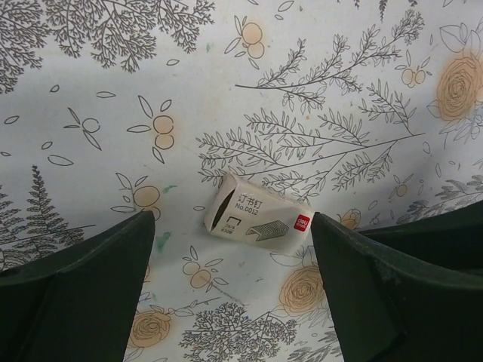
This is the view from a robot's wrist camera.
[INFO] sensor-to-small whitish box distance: 5.8 inches.
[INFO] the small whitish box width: 1.2 inches.
